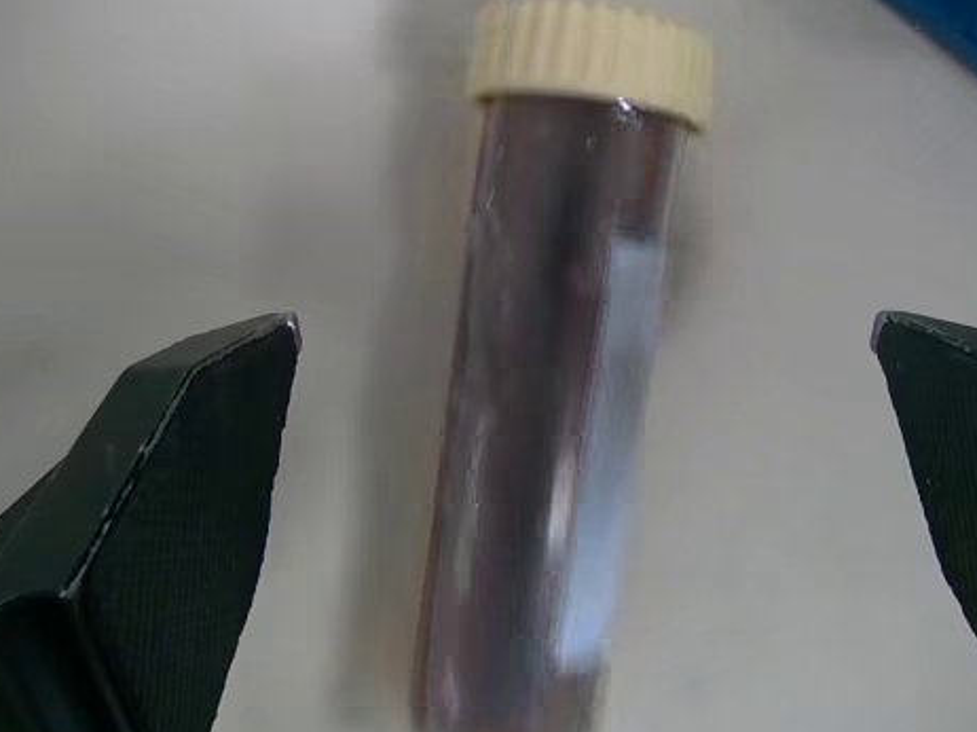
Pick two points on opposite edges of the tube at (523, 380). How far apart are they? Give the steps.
Actual span ≈ 2.8 cm
Edge pixels: (451, 374), (646, 392)
Span in the image = √((646 - 451)² + (392 - 374)²) = 196 px
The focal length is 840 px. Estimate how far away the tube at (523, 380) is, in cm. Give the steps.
Depth = focal length × actual span / span in the image = 840 × 2.8 / 196 = 12.0 cm
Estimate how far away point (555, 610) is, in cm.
11.6
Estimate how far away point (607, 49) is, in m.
0.109
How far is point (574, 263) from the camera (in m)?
0.111
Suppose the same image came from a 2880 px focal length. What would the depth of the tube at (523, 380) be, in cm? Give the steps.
Depth = focal length × actual span / span in the image = 2880 × 2.8 / 196 = 41.1 cm
